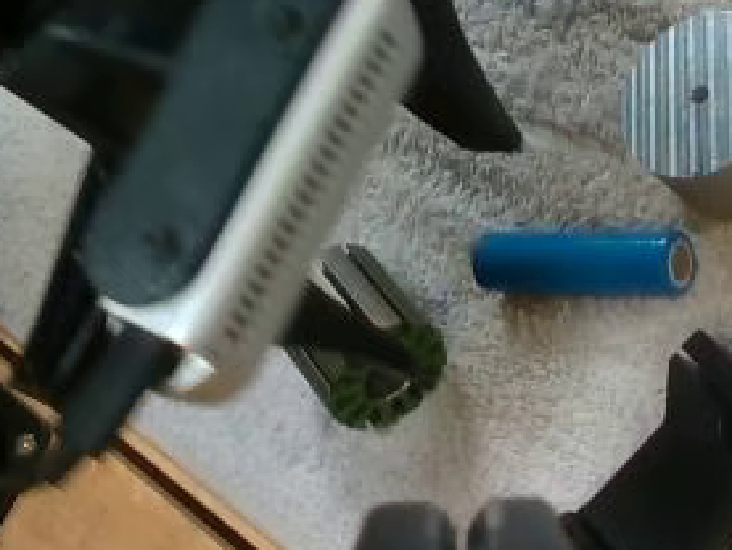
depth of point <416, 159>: 524 mm
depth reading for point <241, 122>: 280 mm
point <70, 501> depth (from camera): 572 mm
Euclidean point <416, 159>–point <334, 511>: 116 mm
